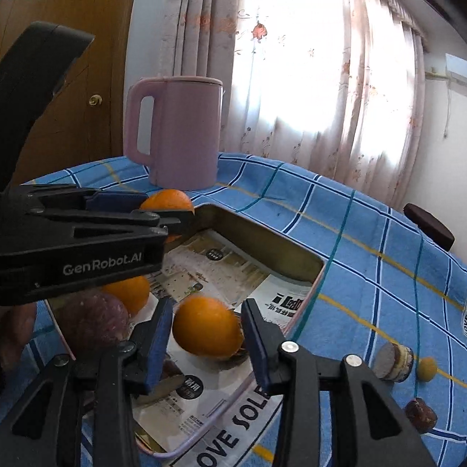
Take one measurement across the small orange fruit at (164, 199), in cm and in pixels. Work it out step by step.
Real span ≈ 3.4 cm
Opposite edges: (147, 199), (191, 201)
Apparent span = √((191 − 147)² + (201 − 199)²) = 44 px
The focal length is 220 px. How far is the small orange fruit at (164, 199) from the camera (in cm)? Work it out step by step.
Depth = focal length × real span / apparent span = 220 × 3.4 / 44 = 17.0 cm
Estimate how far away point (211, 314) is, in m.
0.107
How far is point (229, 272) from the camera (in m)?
0.224
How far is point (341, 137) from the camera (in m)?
1.022
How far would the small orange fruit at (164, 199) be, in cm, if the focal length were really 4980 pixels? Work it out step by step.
Depth = focal length × real span / apparent span = 4980 × 3.4 / 44 = 384.8 cm
